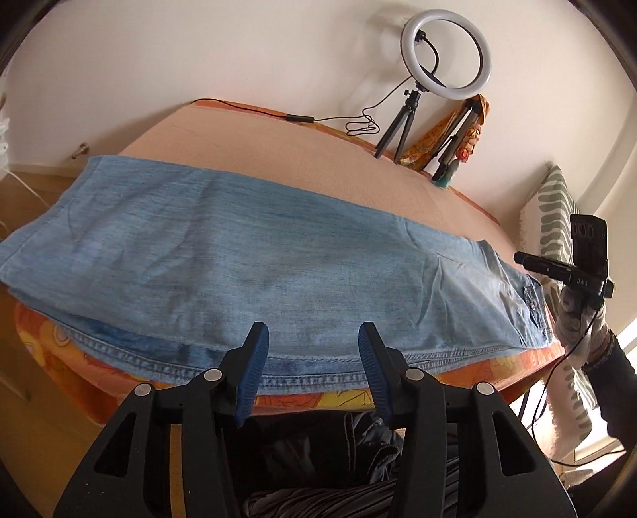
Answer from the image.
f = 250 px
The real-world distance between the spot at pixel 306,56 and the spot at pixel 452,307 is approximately 0.62 metres.
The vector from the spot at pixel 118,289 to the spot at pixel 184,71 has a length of 0.63 metres.
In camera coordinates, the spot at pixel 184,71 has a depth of 0.42 metres.
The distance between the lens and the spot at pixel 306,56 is 0.45 metres.
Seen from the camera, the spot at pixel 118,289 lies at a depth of 0.14 metres.
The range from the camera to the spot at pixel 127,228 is 0.18 metres.
